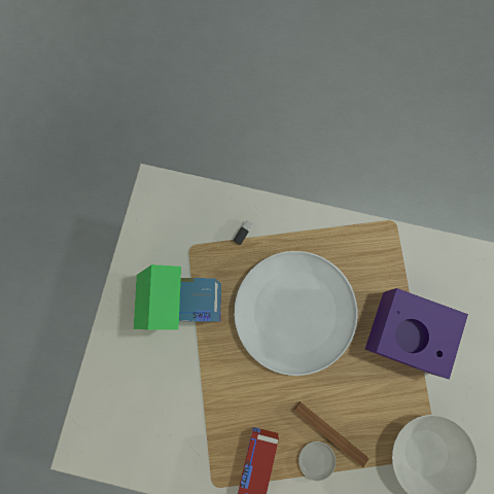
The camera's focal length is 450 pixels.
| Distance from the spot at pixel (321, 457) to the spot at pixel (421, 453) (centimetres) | 15.4 |
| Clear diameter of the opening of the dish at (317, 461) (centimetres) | 5.5 |
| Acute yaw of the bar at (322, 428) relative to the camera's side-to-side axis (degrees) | 39 |
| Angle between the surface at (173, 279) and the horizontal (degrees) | 24 |
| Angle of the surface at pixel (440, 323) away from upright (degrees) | 90 |
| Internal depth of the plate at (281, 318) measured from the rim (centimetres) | 2.1 |
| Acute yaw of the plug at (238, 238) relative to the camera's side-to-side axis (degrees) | 59 |
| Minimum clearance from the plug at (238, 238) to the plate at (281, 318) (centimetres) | 4.7 |
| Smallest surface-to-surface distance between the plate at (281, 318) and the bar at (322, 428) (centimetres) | 4.3 |
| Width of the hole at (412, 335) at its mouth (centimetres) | 5.0 |
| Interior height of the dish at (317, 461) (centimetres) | 0.6 |
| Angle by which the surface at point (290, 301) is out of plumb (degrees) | 90 |
